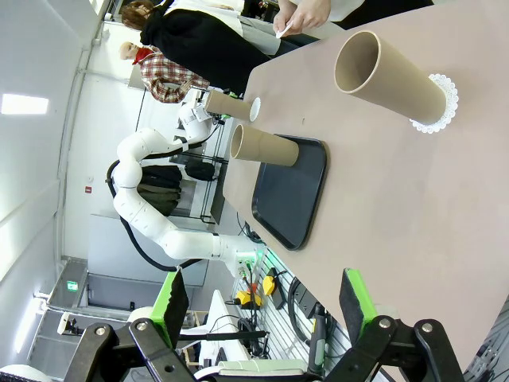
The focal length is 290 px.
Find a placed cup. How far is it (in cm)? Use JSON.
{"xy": [255, 145], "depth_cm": 66.0}
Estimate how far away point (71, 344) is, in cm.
264.1
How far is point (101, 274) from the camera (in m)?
4.082
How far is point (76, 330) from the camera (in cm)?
62.3
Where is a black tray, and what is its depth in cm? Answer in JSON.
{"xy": [287, 191], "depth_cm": 74.5}
